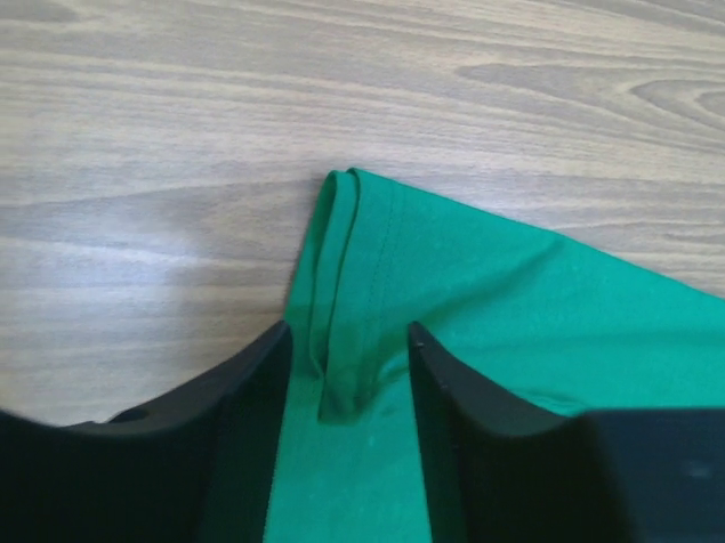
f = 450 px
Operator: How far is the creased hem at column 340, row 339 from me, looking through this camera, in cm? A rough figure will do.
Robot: 18 centimetres
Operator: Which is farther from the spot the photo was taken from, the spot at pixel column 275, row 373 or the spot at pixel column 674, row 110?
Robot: The spot at pixel column 674, row 110
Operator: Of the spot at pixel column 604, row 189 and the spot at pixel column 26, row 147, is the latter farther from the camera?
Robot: No
